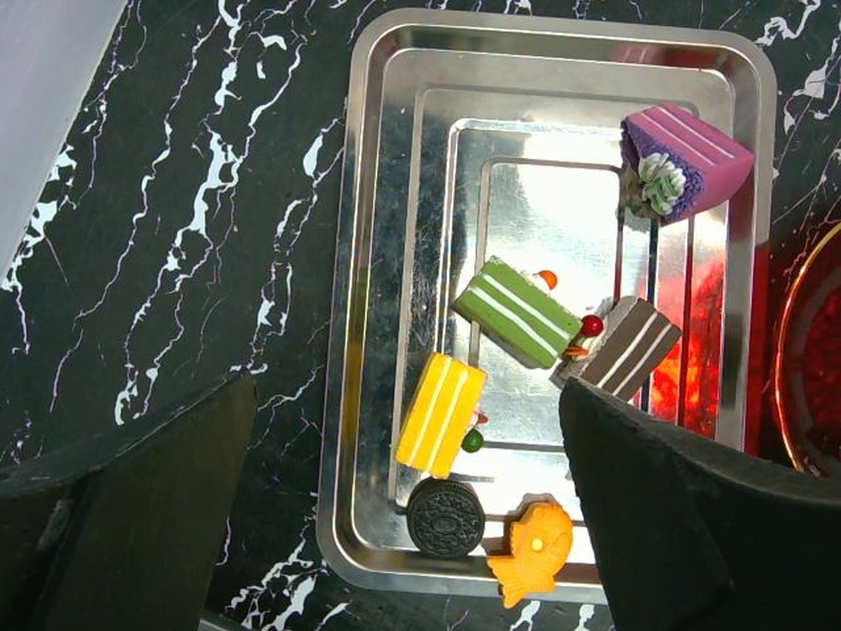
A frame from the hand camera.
fingertips to the yellow block, forward component along the gripper's pointing direction only? Use metres.
0.067 m.
How far does the arm still need to advance before the fingertips are even with the silver tray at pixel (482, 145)? Use metres.
0.202 m.
How far ahead of the fingertips is the pink block sweet at pixel (693, 167), measured along the gripper's pointing direction? Use metres.
0.146 m.
Is the closest approach of the TCP's axis to the silver tray within 0.04 m? Write 1 for yes and 0 for no.
0
